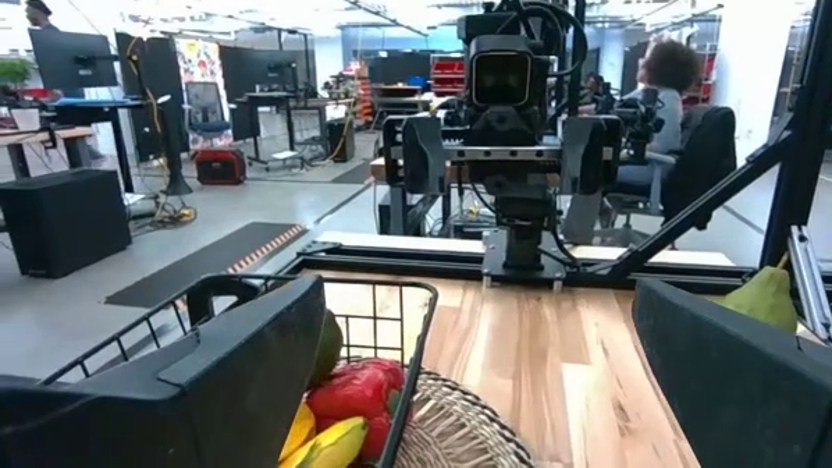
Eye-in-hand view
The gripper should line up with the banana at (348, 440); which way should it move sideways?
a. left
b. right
a.
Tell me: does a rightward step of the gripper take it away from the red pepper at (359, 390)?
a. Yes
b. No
a.
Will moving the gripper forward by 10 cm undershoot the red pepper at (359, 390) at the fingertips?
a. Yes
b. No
a.
